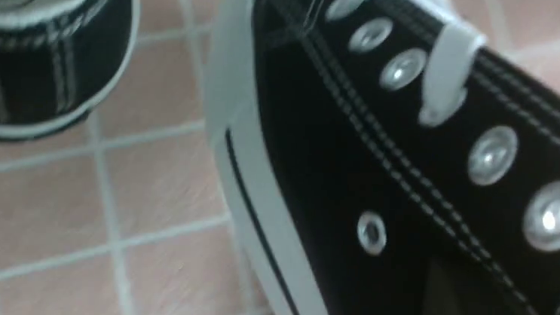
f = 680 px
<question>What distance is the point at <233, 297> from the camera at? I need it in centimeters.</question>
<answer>About 27.8 centimeters.</answer>
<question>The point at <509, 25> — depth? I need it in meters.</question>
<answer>That's 0.334 meters.</answer>
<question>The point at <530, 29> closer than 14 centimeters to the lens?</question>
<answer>no</answer>
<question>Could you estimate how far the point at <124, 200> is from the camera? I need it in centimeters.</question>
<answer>Looks like 27.0 centimeters.</answer>
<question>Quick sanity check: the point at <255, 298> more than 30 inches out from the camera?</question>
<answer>no</answer>
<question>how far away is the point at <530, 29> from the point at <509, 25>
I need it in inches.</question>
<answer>approx 0.4 inches</answer>
